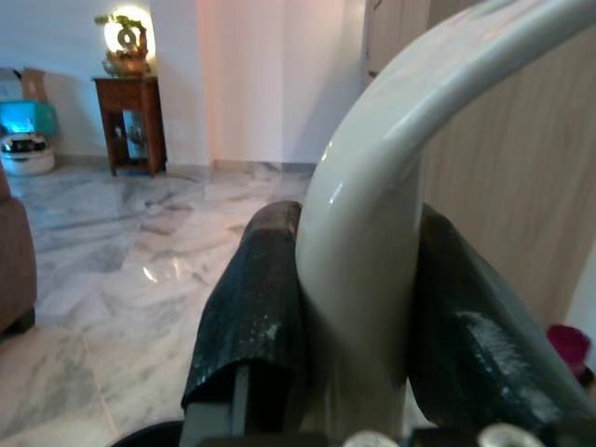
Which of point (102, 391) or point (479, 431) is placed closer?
point (479, 431)

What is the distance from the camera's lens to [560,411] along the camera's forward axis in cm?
6.7

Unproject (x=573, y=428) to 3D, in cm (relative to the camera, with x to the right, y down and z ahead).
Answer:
(4.8, 3.7, 6.6)

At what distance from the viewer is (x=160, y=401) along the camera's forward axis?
997 mm

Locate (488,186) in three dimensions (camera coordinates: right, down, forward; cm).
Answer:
(43.3, -6.9, 86.3)

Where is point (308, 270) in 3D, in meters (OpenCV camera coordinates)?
(0.002, 0.009, 0.063)

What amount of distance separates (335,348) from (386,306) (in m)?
0.01

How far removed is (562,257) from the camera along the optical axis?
0.90 meters

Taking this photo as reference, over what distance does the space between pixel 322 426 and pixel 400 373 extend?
18 mm

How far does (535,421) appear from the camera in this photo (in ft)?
0.22

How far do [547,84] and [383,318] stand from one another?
3.024 ft

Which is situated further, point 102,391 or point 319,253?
point 102,391

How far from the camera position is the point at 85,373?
1.08 meters

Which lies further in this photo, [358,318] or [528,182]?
[528,182]

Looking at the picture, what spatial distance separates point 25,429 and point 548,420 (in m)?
1.20

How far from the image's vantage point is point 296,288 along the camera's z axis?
0.06 metres

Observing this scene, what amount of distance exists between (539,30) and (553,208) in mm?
951

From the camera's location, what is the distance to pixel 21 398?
0.99 metres

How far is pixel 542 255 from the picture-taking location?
0.91m

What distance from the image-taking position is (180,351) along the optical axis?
3.841 ft
